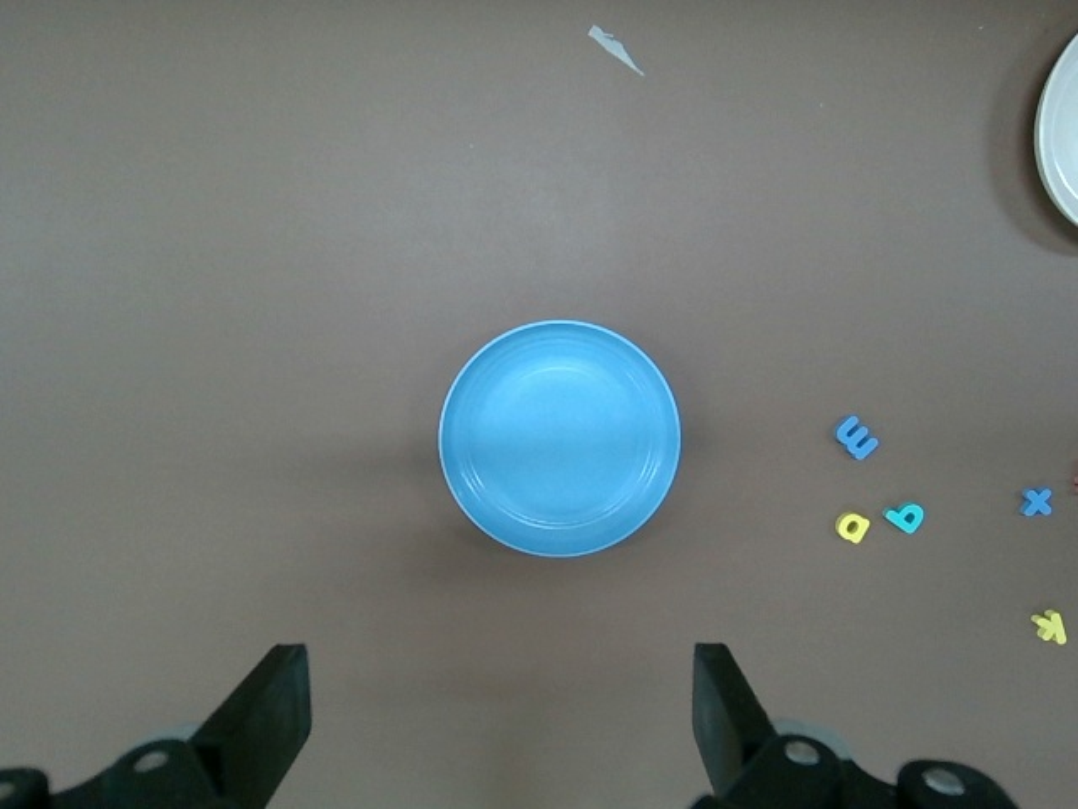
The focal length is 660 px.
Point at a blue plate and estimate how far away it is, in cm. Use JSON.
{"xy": [560, 433], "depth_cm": 55.3}
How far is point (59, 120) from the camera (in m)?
0.509
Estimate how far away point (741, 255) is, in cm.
54.1
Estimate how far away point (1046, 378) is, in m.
0.565
